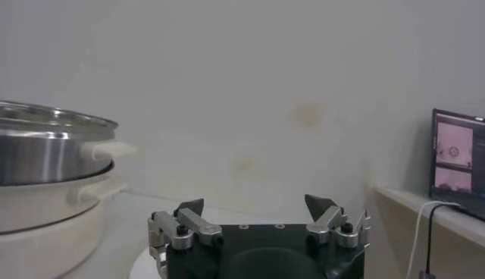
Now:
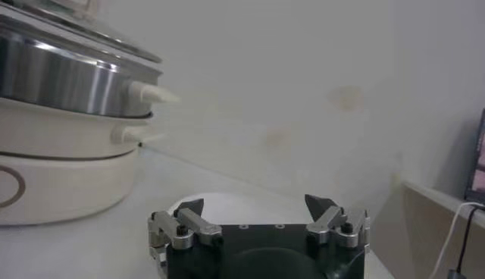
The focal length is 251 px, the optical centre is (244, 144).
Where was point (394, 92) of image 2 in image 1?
[351, 105]
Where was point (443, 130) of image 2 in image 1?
[401, 134]
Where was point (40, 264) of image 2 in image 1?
out of view
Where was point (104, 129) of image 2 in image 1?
[59, 194]
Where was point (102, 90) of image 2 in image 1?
[54, 158]
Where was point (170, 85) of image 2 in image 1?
[138, 125]
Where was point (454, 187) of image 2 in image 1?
[418, 186]
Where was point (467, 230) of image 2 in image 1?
[430, 230]
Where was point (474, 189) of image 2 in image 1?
[436, 185]
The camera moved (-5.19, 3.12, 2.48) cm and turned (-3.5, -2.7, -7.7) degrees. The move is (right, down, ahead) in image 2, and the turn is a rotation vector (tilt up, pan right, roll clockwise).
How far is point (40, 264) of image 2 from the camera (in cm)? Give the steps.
Match in image 1: out of view, so can't triangulate
Estimated depth: about 25.8 cm
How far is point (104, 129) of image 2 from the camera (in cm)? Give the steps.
Match in image 1: (59, 194)
Lens distortion: small
Corrected for the turn = (59, 194) rotated by (3.5, 2.7, 7.7) degrees = (74, 154)
Parallax in x = 74 - 104 = -30 px
Pixels from centre = 74 - 244 = -170 px
Depth = (focal length * move right - pixels from centre * move ahead) / parallax = (251 * (-5.19) - (-170) * 2.48) / (-30) = (-1302.69 - (-421.6)) / (-30) = -881.09 / (-30) = 29.4 cm
